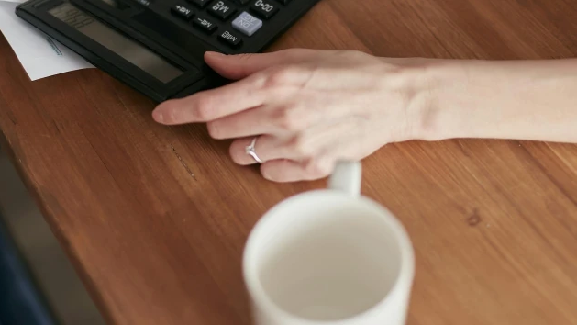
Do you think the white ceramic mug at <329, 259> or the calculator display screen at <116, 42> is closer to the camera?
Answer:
Should be the white ceramic mug.
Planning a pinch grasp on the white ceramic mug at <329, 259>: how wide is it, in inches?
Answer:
My estimate is 3.5 in.
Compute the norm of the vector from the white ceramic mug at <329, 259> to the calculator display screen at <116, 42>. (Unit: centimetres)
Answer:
I get 23.9 cm.
